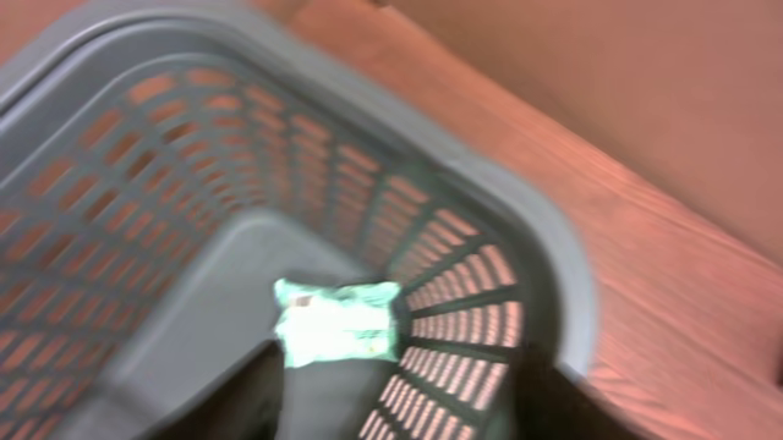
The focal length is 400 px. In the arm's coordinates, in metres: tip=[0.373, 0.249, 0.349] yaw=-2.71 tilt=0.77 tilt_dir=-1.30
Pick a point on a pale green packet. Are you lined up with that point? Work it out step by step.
Pale green packet: at (335, 325)
Going straight down, the gripper lands at: (341, 347)
Gap right in the picture: about -0.007 m
Gap up in the picture: about 0.021 m
Picture right, in the arm's axes = (cos(yaw), sin(yaw)) = (cos(-2.71), sin(-2.71)) = (-0.908, -0.418)
Picture up, in the arm's axes = (-sin(yaw), cos(yaw)) = (0.418, -0.908)
Move = gap right * picture right + gap up * picture up = -0.007 * (-0.908, -0.418) + 0.021 * (0.418, -0.908) = (0.015, -0.016) m
Target = tip + move = (0.373, 0.249) + (0.015, -0.016) = (0.388, 0.233) m
Length of the move = sqrt(0.015^2 + (-0.016)^2) = 0.022 m
Lined up (within 0.02 m)? 0.022 >= 0.02, so no
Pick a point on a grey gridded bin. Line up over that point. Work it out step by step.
Grey gridded bin: at (215, 166)
Going straight down, the gripper lands at: (341, 347)
Gap right in the picture: about -0.113 m
Gap up in the picture: about 0.142 m
Picture right, in the arm's axes = (cos(yaw), sin(yaw)) = (cos(-2.71), sin(-2.71)) = (-0.908, -0.418)
Picture up, in the arm's axes = (-sin(yaw), cos(yaw)) = (0.418, -0.908)
Move = gap right * picture right + gap up * picture up = -0.113 * (-0.908, -0.418) + 0.142 * (0.418, -0.908) = (0.162, -0.082) m
Target = tip + move = (0.373, 0.249) + (0.162, -0.082) = (0.535, 0.167) m
Length of the move = sqrt(0.162^2 + (-0.082)^2) = 0.182 m
Lined up already (within 0.02 m)? 0.182 >= 0.02, so no
